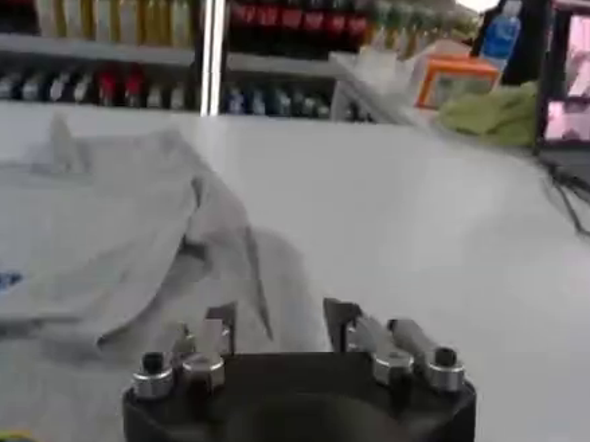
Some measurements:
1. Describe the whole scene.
A grey piece of clothing lies crumpled on the left of a white tabletop, with a black and metal gripper at the bottom of the view. Behind the table are shelves lined with bottles and drinks. At the right are an orange box, a yellow-green cloth and part of a screen.
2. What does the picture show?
A black gripper points toward a white table with a grey garment on it, with shelves of bottles behind.
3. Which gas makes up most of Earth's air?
Nitrogen
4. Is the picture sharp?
No, it's rather blurry.
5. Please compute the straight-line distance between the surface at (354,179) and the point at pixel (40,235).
Best guess: 34.9 cm.
